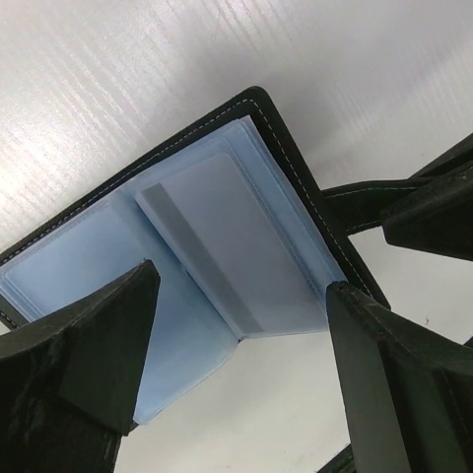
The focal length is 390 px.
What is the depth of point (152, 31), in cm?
15.8
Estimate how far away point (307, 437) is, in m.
0.231
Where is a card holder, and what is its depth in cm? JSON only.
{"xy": [226, 212], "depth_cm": 14.4}
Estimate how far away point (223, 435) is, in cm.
21.4
